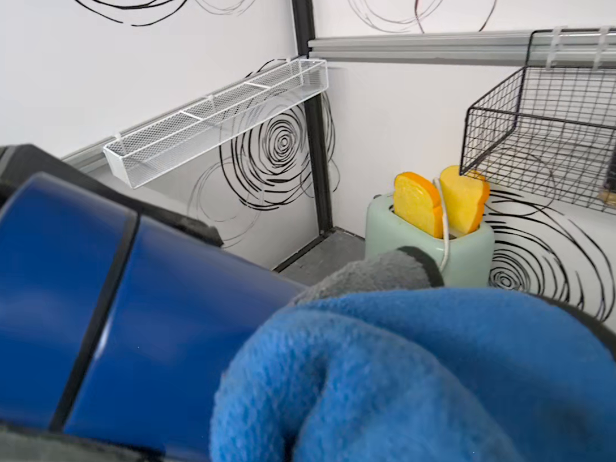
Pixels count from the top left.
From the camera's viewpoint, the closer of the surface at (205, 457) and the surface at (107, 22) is the surface at (205, 457).
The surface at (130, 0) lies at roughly 22.3in from the camera.
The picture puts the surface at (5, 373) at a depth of 2.9in.
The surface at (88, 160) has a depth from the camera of 22.1in.
